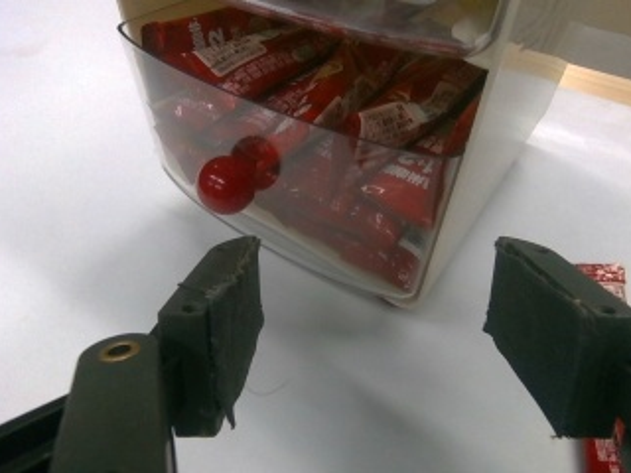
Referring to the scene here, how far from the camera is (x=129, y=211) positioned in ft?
0.66

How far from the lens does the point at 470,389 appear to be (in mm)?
143

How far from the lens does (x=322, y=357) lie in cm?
15.2

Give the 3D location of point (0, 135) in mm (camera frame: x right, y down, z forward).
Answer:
(-171, -55, 240)

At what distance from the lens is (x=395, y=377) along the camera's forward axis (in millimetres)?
146

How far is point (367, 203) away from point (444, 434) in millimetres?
77

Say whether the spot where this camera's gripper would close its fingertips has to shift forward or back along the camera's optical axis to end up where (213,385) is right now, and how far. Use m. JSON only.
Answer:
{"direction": "back", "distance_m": 0.042}

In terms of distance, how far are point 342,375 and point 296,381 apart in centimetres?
1.6

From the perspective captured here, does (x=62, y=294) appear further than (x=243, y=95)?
Yes

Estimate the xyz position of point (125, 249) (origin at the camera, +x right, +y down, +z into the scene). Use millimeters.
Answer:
(-80, 5, 186)

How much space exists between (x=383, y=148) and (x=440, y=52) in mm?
33

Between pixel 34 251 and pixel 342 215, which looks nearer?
pixel 342 215

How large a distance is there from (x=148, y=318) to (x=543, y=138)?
0.23 metres

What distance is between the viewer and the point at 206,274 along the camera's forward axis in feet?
0.26

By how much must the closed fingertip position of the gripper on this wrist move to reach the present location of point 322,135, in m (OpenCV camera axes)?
(-0.012, -0.035, 0.011)

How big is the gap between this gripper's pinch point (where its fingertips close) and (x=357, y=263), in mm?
31

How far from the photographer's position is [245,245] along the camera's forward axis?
3.59 inches

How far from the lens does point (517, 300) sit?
8.4cm

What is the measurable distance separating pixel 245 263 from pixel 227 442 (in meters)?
0.08

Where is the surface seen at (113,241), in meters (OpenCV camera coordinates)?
(-0.087, 0.002, 0.188)

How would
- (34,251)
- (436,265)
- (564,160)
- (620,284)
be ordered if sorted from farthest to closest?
(564,160), (34,251), (620,284), (436,265)

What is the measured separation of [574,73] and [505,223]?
0.22 m

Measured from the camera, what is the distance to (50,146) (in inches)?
9.19

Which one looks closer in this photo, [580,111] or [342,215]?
[342,215]

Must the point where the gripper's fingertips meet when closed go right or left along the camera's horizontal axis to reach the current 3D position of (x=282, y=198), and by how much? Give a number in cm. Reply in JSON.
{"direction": "left", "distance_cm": 2.5}

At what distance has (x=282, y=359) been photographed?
0.15 meters

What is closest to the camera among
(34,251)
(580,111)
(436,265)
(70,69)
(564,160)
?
(436,265)
